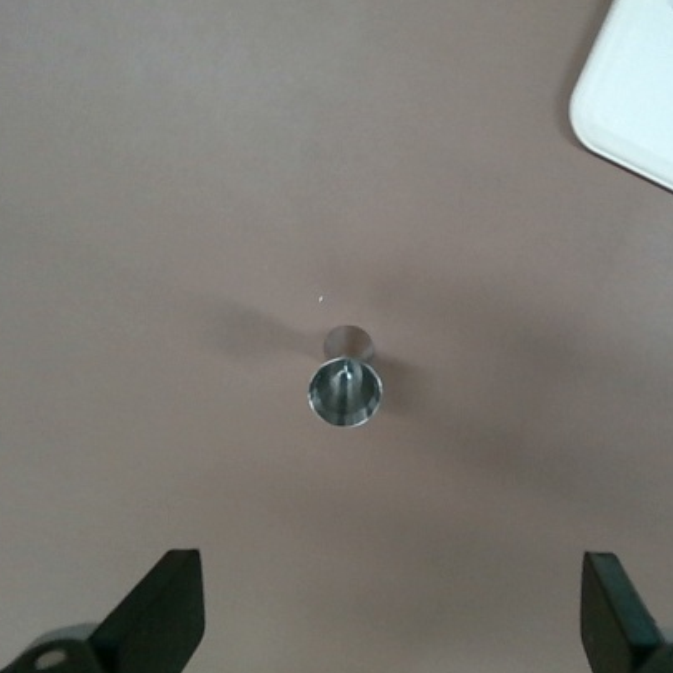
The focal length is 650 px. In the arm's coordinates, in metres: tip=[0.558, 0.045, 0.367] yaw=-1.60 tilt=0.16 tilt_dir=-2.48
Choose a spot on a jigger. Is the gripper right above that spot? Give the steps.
Jigger: at (346, 386)
Where the gripper would land: (374, 329)
Offset right in the picture ≈ -0.019 m
Offset up in the picture ≈ -0.019 m
Picture right, in the arm's axes = (cos(yaw), sin(yaw)) = (cos(-1.60), sin(-1.60)) = (-0.029, -1.000)
Picture up, in the arm's axes = (-sin(yaw), cos(yaw)) = (1.000, -0.029)
Move = offset right × picture right + offset up × picture up = -0.019 × (-0.029, -1.000) + (-0.019) × (1.000, -0.029) = (-0.018, 0.020) m
New position = tip + move = (0.558, 0.045) + (-0.018, 0.020) = (0.540, 0.065) m
Distance to move = √((-0.018)² + 0.020²) = 0.027 m
Lined up (within 0.02 m)? 0.027 ≥ 0.02, so no
